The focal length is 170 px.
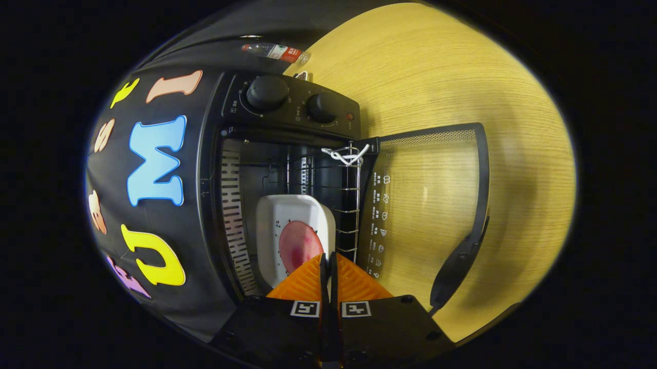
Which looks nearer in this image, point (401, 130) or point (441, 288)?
point (441, 288)

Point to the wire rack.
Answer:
(351, 205)

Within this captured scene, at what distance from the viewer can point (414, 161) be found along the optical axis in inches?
6.57

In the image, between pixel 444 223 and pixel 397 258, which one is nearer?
pixel 444 223

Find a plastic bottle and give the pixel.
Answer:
(274,51)

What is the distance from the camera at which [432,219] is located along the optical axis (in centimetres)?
15.6

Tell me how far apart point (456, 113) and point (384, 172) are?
4.74 inches

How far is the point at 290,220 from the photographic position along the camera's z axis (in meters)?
0.20

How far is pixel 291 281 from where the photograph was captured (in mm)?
97

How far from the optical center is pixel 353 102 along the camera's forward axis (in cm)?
18.7

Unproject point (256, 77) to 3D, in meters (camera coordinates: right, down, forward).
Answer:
(-0.070, -0.121, 0.108)

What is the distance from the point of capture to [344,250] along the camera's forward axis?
18.4cm

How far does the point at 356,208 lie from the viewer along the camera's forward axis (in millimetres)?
177

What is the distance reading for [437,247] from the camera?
15.2 cm

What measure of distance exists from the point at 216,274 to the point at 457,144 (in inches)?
10.62

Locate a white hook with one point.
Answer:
(346,154)

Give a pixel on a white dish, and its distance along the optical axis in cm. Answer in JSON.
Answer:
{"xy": [287, 215], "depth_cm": 20.0}

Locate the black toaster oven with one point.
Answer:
(226, 169)

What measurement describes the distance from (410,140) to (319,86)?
11.9cm

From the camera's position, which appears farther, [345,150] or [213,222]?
[345,150]

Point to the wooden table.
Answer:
[436, 77]

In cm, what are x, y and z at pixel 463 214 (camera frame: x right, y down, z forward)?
(13.2, 2.8, 13.1)

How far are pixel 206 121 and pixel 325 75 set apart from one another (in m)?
0.29
